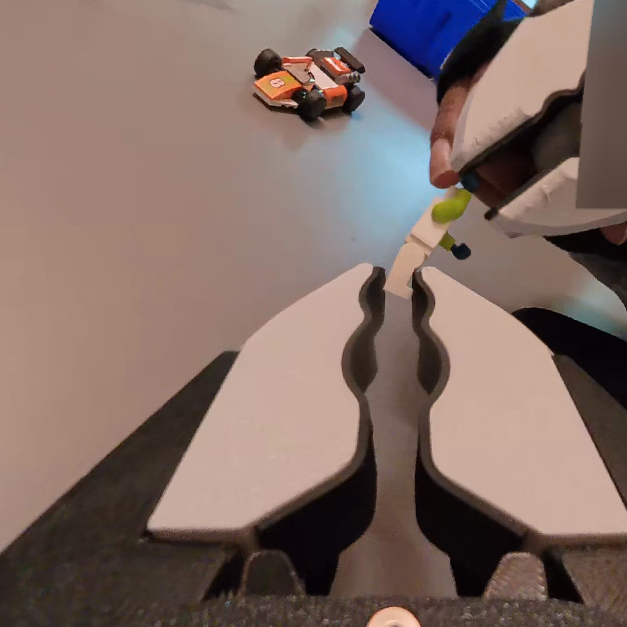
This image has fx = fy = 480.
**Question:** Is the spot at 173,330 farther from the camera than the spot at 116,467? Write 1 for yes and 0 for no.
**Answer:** 1

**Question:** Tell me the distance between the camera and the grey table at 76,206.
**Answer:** About 216 mm

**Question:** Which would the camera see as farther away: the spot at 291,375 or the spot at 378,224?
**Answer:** The spot at 378,224

